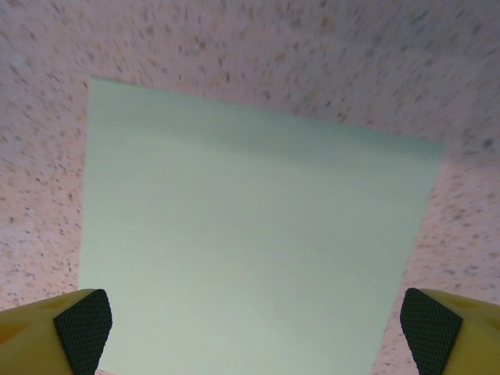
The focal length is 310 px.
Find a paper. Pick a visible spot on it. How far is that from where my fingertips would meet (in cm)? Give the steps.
Where the fingertips would meet: at (255, 304), depth ≈ 9.3 cm
Paper: at (251, 232), depth ≈ 17.3 cm
Forward = object depth - fingertip depth = 17.3 - 9.3 = 8.0 cm
Right of the fingertips ≈ -0.1 cm
Down from the fingertips ≈ -1.1 cm
Total distance = √(forward² + right² + down²) = √(8.0² + (-0.1)² + (-1.1)²) = 8.1 cm
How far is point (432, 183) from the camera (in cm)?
15.4
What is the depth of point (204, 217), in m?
0.175
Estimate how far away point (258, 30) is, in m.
0.151
